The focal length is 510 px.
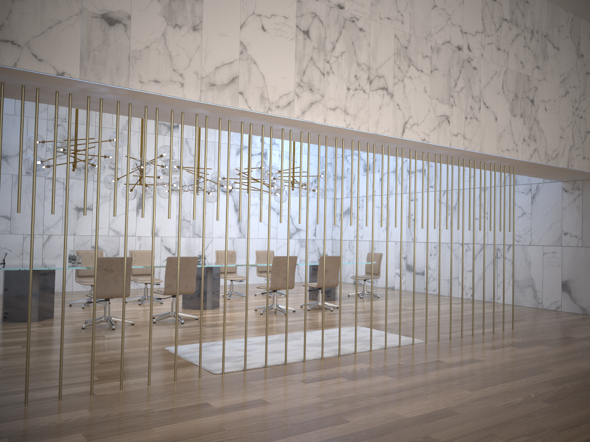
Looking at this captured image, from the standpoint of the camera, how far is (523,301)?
10434 mm

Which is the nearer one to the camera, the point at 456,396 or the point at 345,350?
the point at 456,396

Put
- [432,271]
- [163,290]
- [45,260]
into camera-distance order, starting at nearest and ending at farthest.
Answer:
[163,290], [45,260], [432,271]

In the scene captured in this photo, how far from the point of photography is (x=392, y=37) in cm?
585

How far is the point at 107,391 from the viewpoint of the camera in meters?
4.27

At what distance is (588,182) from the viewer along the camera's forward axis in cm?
947

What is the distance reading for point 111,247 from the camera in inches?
465

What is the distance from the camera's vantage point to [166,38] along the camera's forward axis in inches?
170

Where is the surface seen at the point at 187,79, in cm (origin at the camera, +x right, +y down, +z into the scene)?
(-93, -122, 442)

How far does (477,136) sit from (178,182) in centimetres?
473

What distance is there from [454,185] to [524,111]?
15.2ft

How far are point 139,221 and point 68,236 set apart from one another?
1.61 metres

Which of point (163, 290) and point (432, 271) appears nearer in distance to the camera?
point (163, 290)

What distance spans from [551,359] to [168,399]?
4.25m

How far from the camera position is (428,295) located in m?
12.1

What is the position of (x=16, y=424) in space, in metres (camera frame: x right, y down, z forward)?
(-1.91, 1.40, 3.51)

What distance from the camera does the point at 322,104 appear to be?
5.26 metres

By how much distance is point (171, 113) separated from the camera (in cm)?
462

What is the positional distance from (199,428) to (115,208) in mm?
1931

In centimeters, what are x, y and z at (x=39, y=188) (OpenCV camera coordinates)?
(-549, -70, 1098)

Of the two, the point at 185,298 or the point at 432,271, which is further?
the point at 432,271

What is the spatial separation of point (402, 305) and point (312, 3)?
6643 mm

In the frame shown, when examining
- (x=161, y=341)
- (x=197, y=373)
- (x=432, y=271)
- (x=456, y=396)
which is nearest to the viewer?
(x=456, y=396)
